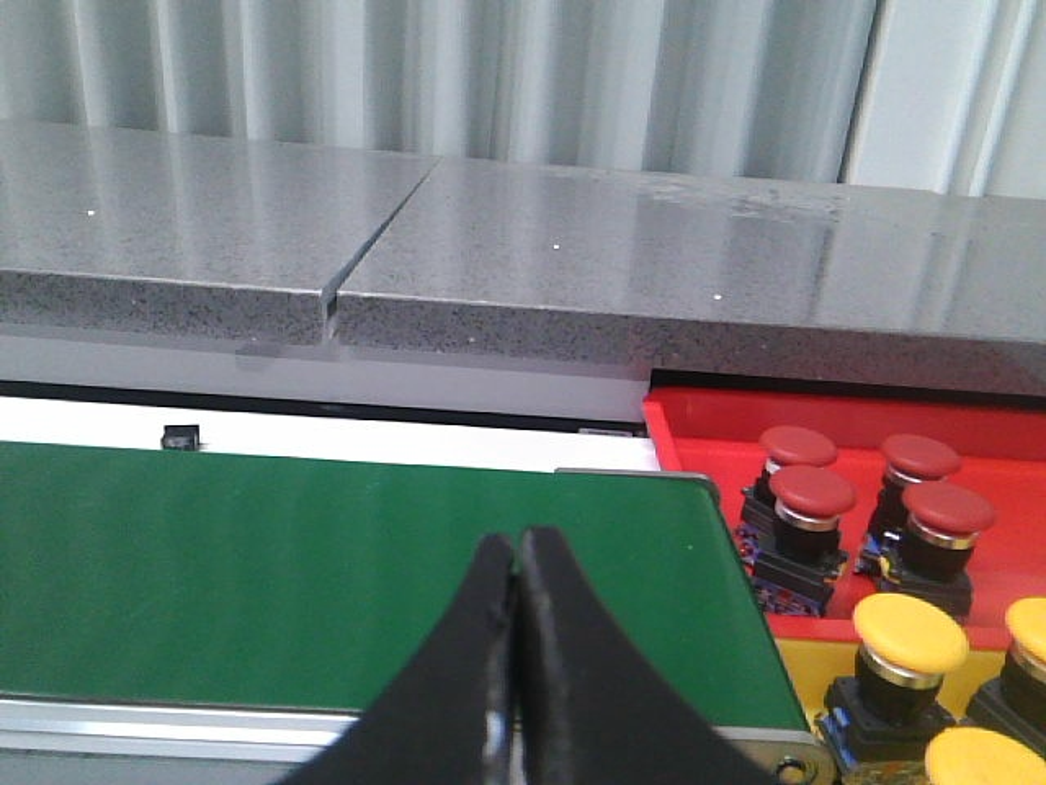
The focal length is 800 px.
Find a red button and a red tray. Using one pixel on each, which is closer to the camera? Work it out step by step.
Red button: pixel (811, 491), depth ~ 36.7 cm
Red tray: pixel (706, 432), depth ~ 57.2 cm
Comparison: 36.7 < 57.2
Answer: red button
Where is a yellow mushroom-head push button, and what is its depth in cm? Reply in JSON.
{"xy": [965, 756], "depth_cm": 23.7}
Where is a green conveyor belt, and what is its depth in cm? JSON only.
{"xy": [169, 576], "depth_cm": 29.9}
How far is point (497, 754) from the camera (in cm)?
6.5
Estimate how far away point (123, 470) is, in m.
0.362
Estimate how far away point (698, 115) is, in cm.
111.1
